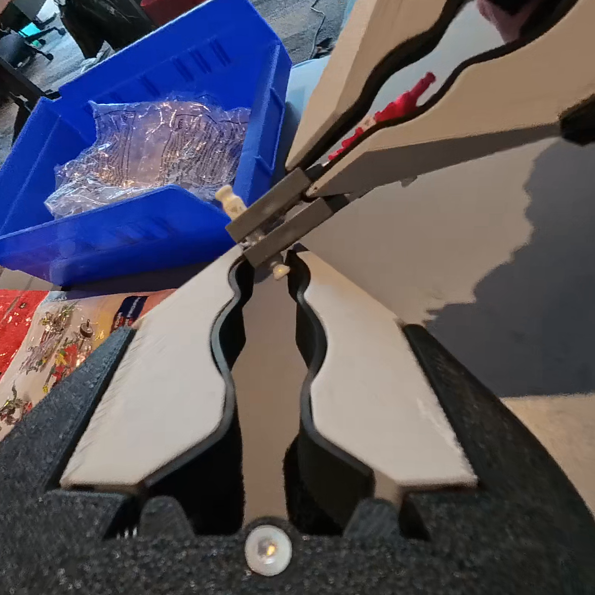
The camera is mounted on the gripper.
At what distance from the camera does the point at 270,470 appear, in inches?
9.8 inches or so.
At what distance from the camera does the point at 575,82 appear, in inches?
3.6 inches or so.
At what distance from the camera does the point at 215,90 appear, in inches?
16.0 inches or so.
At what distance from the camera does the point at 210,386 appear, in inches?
3.1 inches or so.
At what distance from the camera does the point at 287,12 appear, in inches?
77.4 inches or so.
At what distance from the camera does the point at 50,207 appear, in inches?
13.9 inches or so.
